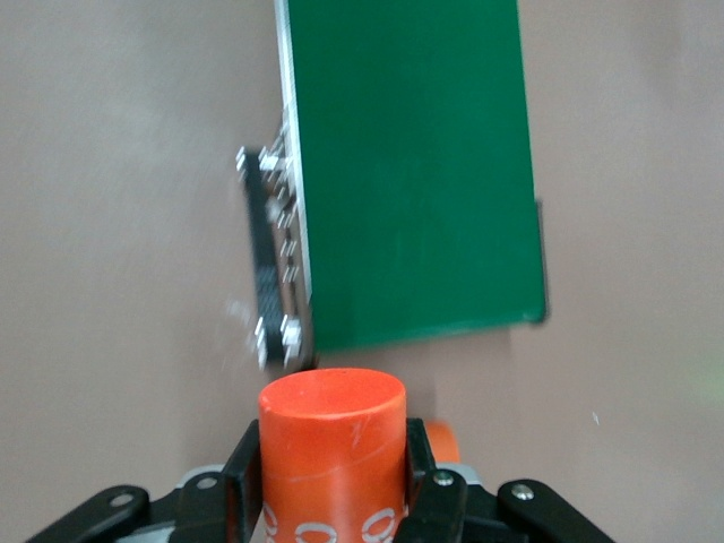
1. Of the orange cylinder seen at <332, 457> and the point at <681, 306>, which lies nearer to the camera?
the orange cylinder seen at <332, 457>
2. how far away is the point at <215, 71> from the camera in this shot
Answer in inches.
approximately 11.2 inches
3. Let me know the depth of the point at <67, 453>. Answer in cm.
approximately 25.0 centimeters
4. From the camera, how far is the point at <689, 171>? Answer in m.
approximately 0.419 meters
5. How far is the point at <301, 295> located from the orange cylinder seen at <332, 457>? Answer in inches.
approximately 4.7 inches
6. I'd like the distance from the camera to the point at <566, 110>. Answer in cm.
approximately 37.5 centimeters
